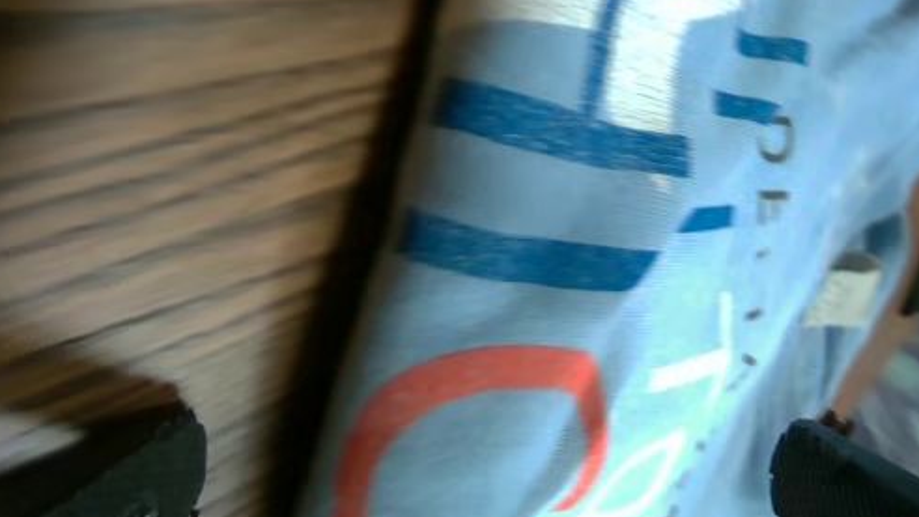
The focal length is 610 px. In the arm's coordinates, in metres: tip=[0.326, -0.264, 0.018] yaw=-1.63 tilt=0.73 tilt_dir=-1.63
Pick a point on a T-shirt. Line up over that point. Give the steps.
T-shirt: at (697, 105)
Where the gripper would land: (450, 410)
Error right in the image ~ 0.060 m
Error up in the image ~ 0.043 m
Image right, in the arm's axes = (cos(yaw), sin(yaw)) = (cos(-1.63), sin(-1.63)) = (-0.059, -0.998)
Image up, in the arm's axes = (-sin(yaw), cos(yaw)) = (0.998, -0.059)
Move = error right * image right + error up * image up = 0.060 * (-0.059, -0.998) + 0.043 * (0.998, -0.059) = (0.039, -0.062) m
Goal = tip + move = (0.326, -0.264) + (0.039, -0.062) = (0.365, -0.326) m
Distance to move = sqrt(0.039**2 + (-0.062)**2) = 0.073 m
Already lined up (within 0.02 m)? 0.073 >= 0.02, so no
